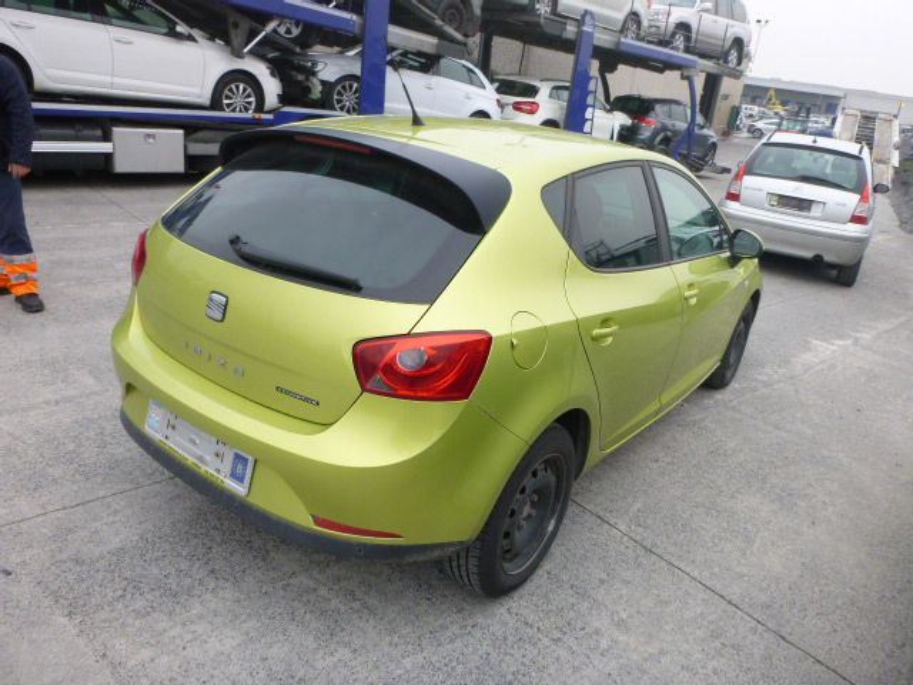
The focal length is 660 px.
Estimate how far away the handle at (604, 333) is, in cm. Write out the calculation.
Edges: (590, 338), (618, 330)
True size ≈ 9.5 cm
Size in the image = sqrt((618 - 590)^2 + (338 - 330)^2) = 29 px
Distance = focal length * true size / size in the image = 660 * 9.5 / 29 = 216.2 cm
